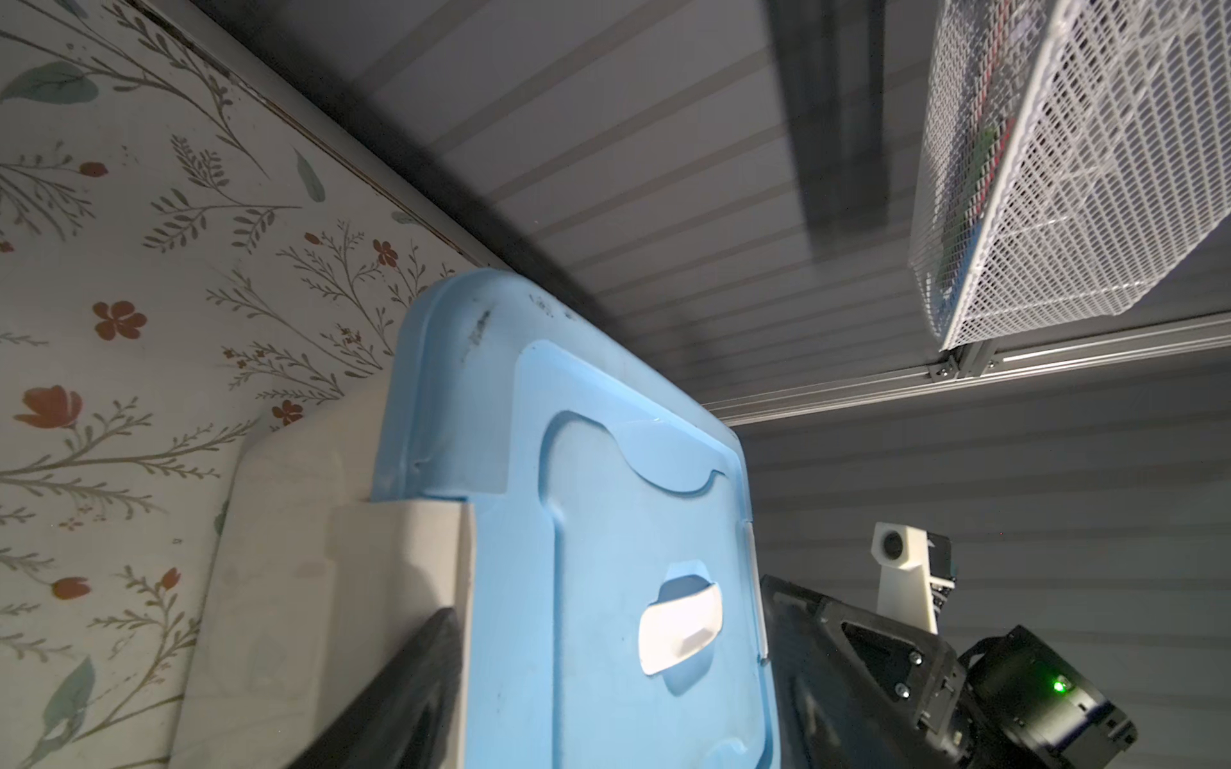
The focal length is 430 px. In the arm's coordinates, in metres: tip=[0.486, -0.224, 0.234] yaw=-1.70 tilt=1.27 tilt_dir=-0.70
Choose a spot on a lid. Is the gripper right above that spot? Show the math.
Lid: at (536, 425)
Spot straight below the gripper: (321, 631)
Gap right in the image ≈ 0.009 m
Gap up in the image ≈ 0.055 m
Image right, in the arm's axes = (cos(yaw), sin(yaw)) = (cos(-1.70), sin(-1.70)) = (-0.129, -0.992)
Image up, in the arm's axes = (-sin(yaw), cos(yaw)) = (0.992, -0.129)
Move = gap right × image right + gap up × image up = 0.009 × (-0.129, -0.992) + 0.055 × (0.992, -0.129) = (0.053, -0.016) m
Target = tip + move = (0.486, -0.224) + (0.053, -0.016) = (0.539, -0.240) m
Distance to move = √(0.053² + (-0.016)²) = 0.055 m
Lined up (within 0.02 m)? 0.055 ≥ 0.02, so no
